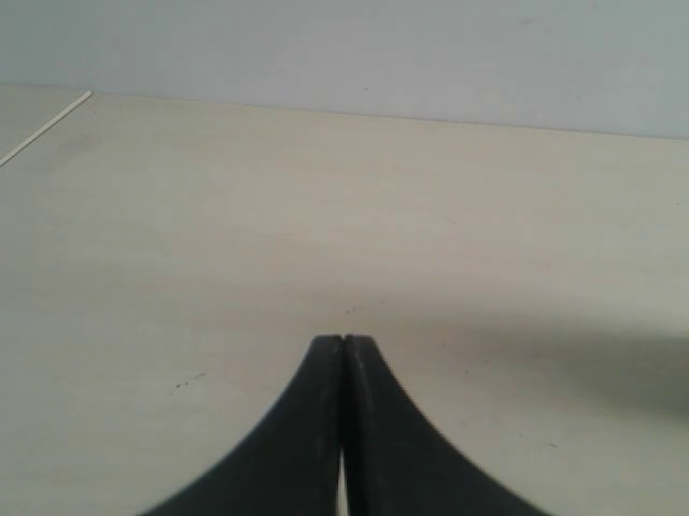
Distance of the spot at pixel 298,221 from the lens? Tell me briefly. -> Roughly 47.1 cm from the viewpoint.
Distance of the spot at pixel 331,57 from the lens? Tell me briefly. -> Roughly 63.2 cm from the viewpoint.
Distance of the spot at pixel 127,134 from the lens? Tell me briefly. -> Roughly 59.2 cm from the viewpoint.
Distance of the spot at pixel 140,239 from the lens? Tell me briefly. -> Roughly 43.8 cm from the viewpoint.
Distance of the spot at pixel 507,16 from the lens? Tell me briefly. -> Roughly 58.7 cm from the viewpoint.
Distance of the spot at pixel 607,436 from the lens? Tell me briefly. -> Roughly 30.7 cm from the viewpoint.
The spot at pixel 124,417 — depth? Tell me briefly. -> About 30.4 cm.
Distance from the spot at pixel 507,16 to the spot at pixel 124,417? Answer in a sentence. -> That's roughly 54.0 cm.
